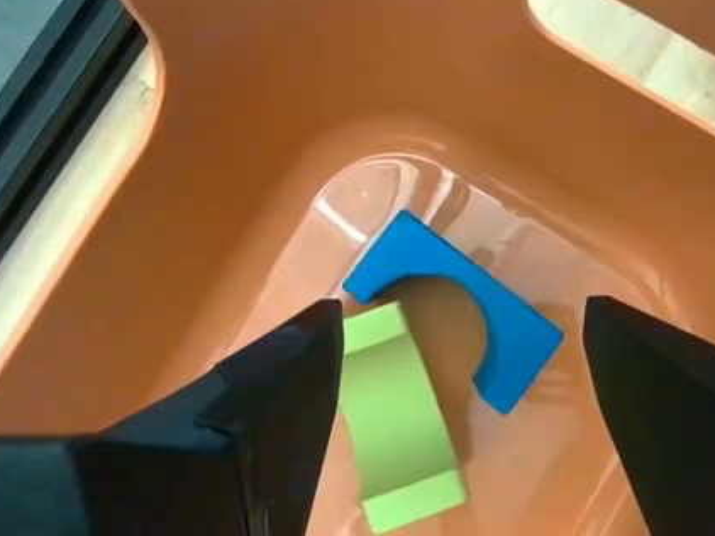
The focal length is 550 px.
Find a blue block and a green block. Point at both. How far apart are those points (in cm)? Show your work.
Blue block: pixel (412, 253), depth ≈ 15.9 cm
Green block: pixel (404, 452), depth ≈ 16.2 cm
Offset in the image plane ≈ 5.9 cm
Depth offset = 16.2 - 15.9 = 0.3 cm
Straight-line distance = √(offset in the image plane² + depth offset²) = √(5.9² + 0.3²) = 5.9 cm
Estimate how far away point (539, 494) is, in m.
0.182
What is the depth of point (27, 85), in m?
0.179
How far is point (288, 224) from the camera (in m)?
0.186
